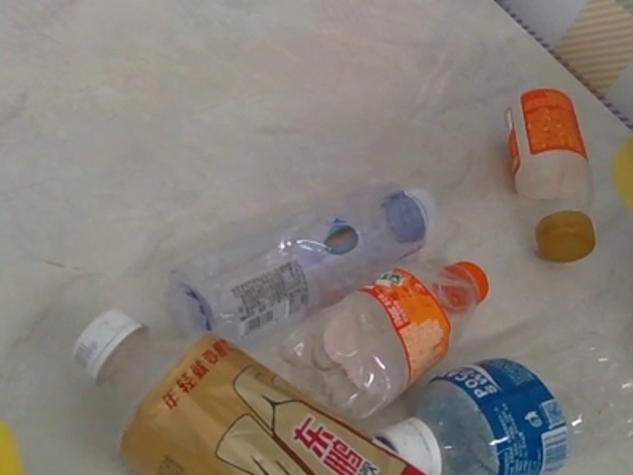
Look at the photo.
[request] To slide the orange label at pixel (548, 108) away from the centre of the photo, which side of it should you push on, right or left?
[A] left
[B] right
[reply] A
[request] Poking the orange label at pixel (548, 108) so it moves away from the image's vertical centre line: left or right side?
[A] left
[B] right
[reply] A
